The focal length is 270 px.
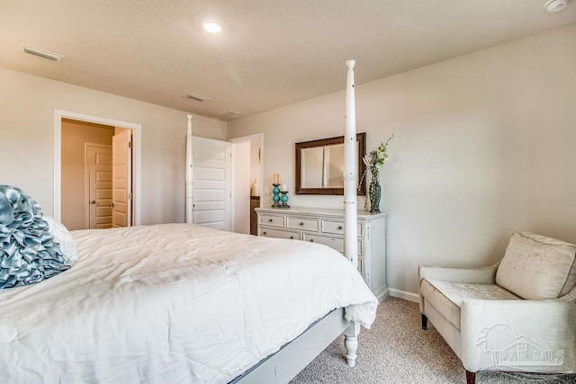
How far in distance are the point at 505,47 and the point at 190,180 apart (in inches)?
145

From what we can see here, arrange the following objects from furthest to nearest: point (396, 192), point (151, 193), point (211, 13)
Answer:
point (151, 193) > point (396, 192) > point (211, 13)

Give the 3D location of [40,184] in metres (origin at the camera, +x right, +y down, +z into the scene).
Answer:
(-2.89, -0.08, 3.12)

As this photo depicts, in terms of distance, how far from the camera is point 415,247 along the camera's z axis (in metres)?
2.86

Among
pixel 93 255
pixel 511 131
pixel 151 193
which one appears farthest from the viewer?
pixel 151 193

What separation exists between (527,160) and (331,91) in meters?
2.18

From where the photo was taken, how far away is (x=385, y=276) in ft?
10.0

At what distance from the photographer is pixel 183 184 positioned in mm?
4438

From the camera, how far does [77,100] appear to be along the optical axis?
11.1ft

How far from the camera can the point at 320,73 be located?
2945 mm

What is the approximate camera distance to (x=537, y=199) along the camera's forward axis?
2223 millimetres

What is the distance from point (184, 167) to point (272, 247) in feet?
10.8

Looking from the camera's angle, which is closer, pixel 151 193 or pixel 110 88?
pixel 110 88

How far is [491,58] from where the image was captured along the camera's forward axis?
7.98 ft

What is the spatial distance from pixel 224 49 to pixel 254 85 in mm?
879

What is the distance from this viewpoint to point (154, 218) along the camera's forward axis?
4.10 metres

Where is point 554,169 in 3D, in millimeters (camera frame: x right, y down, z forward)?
(2162, -182, 2154)

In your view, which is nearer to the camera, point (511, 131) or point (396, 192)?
point (511, 131)

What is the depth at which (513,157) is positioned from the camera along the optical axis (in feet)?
7.63

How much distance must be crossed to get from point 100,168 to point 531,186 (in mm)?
6448

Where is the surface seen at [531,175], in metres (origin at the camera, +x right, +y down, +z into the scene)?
(2.06, -0.14, 2.25)

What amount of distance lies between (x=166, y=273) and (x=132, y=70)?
2676 mm

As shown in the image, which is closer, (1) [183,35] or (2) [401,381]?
(2) [401,381]
